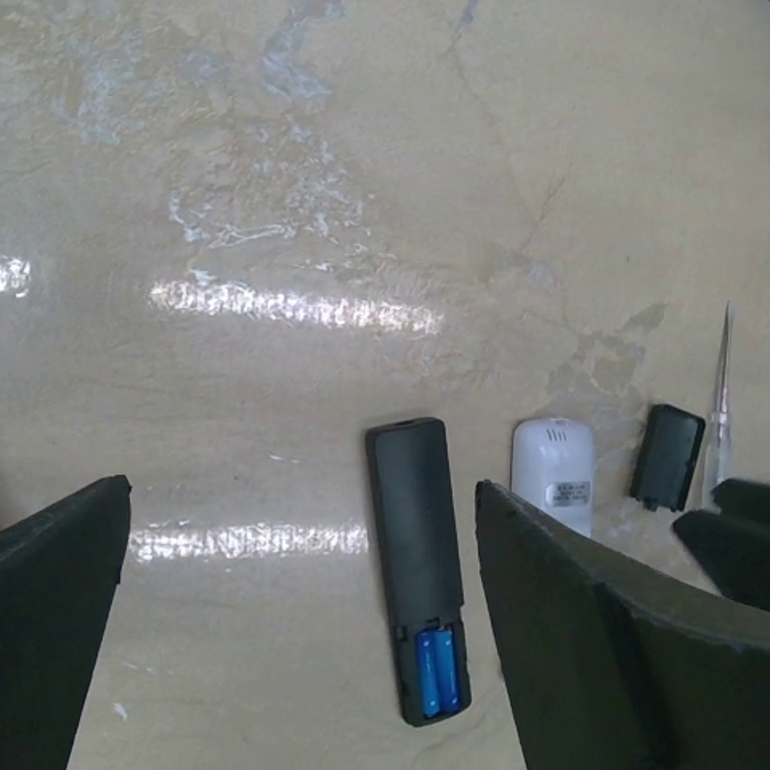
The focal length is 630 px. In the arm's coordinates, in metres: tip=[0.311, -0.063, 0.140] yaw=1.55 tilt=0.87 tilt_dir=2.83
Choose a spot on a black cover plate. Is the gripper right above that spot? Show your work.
Black cover plate: pixel (664, 457)
Where the gripper would land: (212, 440)
Offset right in the picture ≈ 0.254 m
Offset up in the picture ≈ -0.017 m
Picture right, in the arm's axes = (cos(yaw), sin(yaw)) = (cos(1.55), sin(1.55)) = (0.021, 1.000)
Picture up, in the arm's axes = (-sin(yaw), cos(yaw)) = (-1.000, 0.021)
Move = offset right · picture right + offset up · picture up = 0.254 · (0.021, 1.000) + (-0.017) · (-1.000, 0.021) = (0.022, 0.254) m
Target = tip + move = (0.311, -0.063) + (0.022, 0.254) = (0.333, 0.191) m
Length of the move = √(0.022² + 0.254²) = 0.255 m
Lined up (within 0.02 m)? 0.255 ≥ 0.02, so no
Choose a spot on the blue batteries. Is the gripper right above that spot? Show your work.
Blue batteries: pixel (443, 671)
Where the gripper would land: (212, 440)
Offset right in the picture ≈ 0.110 m
Offset up in the picture ≈ -0.115 m
Picture right, in the arm's axes = (cos(yaw), sin(yaw)) = (cos(1.55), sin(1.55)) = (0.021, 1.000)
Picture up, in the arm's axes = (-sin(yaw), cos(yaw)) = (-1.000, 0.021)
Move = offset right · picture right + offset up · picture up = 0.110 · (0.021, 1.000) + (-0.115) · (-1.000, 0.021) = (0.117, 0.108) m
Target = tip + move = (0.311, -0.063) + (0.117, 0.108) = (0.428, 0.045) m
Length of the move = √(0.117² + 0.108²) = 0.159 m
Lined up (within 0.02 m)? 0.159 ≥ 0.02, so no
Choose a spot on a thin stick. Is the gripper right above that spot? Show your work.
Thin stick: pixel (721, 393)
Where the gripper would land: (212, 440)
Offset right in the picture ≈ 0.305 m
Offset up in the picture ≈ 0.019 m
Picture right, in the arm's axes = (cos(yaw), sin(yaw)) = (cos(1.55), sin(1.55)) = (0.021, 1.000)
Picture up, in the arm's axes = (-sin(yaw), cos(yaw)) = (-1.000, 0.021)
Move = offset right · picture right + offset up · picture up = 0.305 · (0.021, 1.000) + 0.019 · (-1.000, 0.021) = (-0.013, 0.305) m
Target = tip + move = (0.311, -0.063) + (-0.013, 0.305) = (0.298, 0.242) m
Length of the move = √((-0.013)² + 0.305²) = 0.305 m
Lined up (within 0.02 m)? 0.305 ≥ 0.02, so no
